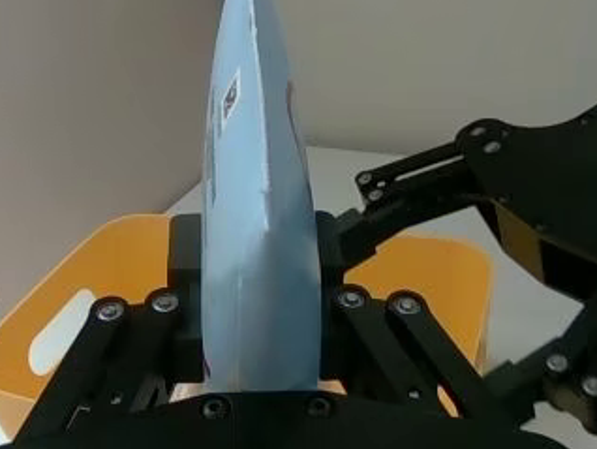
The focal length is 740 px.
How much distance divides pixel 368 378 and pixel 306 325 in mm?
16

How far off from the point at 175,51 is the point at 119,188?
0.542 feet

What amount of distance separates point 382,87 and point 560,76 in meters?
0.187

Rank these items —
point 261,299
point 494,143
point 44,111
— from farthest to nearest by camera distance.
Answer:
point 44,111, point 494,143, point 261,299

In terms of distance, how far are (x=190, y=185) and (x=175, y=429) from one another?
767 mm

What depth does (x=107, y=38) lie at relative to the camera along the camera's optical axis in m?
0.689

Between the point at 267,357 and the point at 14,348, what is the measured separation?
0.386 meters

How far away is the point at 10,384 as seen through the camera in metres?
0.474

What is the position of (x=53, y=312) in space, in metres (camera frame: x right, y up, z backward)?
(-0.171, -0.062, -0.510)

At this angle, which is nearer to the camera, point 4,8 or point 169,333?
point 169,333

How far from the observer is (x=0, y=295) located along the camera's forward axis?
0.653 metres

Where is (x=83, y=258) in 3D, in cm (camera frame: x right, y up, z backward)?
(-15.8, -2.5, -53.5)

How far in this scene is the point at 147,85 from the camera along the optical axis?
0.760m

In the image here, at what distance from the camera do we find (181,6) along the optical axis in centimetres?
78.2

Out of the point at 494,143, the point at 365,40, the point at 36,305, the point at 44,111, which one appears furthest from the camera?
the point at 365,40

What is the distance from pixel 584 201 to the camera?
0.748 ft

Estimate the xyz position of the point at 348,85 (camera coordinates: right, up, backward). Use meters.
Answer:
(0.056, 0.159, -0.843)

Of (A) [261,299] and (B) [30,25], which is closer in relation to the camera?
(A) [261,299]

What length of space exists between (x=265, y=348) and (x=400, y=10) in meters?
0.682

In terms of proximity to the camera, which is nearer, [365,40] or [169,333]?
[169,333]

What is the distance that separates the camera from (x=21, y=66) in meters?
0.606

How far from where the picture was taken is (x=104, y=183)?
2.414 feet

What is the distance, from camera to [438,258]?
0.491m
